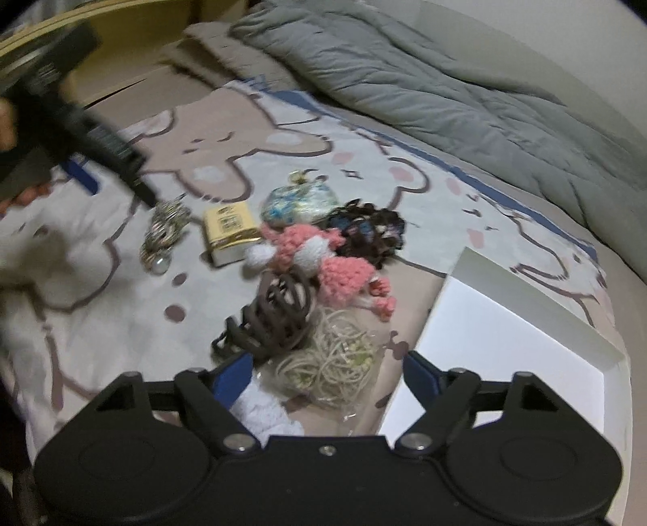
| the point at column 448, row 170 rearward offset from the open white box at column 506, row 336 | 25.6 centimetres. |
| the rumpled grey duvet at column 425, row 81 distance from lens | 67.6 centimetres. |
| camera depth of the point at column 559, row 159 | 57.6 centimetres. |
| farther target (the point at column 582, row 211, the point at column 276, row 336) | The point at column 582, row 211. |
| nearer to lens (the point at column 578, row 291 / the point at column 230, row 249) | The point at column 230, row 249. |
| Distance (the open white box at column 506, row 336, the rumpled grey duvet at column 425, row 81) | 72.3 centimetres. |
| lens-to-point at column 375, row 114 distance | 68.3 centimetres. |
